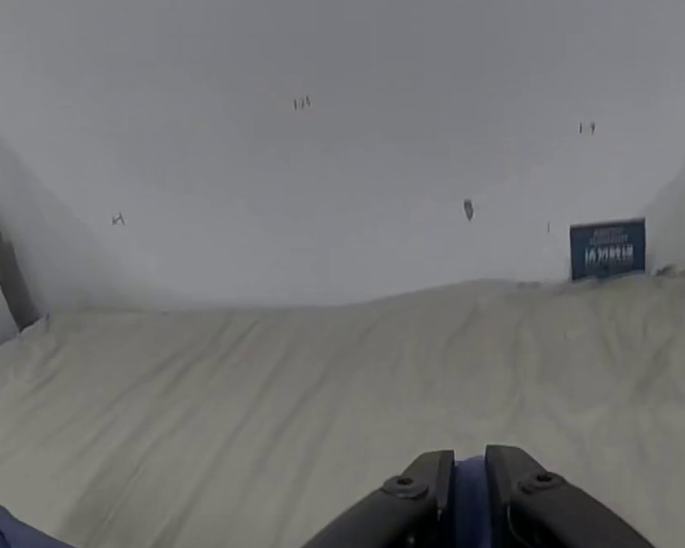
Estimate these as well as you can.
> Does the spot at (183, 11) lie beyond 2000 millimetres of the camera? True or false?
False.
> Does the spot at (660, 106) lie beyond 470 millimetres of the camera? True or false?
True.
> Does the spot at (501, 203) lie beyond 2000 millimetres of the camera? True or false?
False.
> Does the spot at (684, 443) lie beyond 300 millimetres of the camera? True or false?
True.
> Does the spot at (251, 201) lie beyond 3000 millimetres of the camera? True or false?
False.
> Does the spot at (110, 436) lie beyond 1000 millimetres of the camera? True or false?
False.
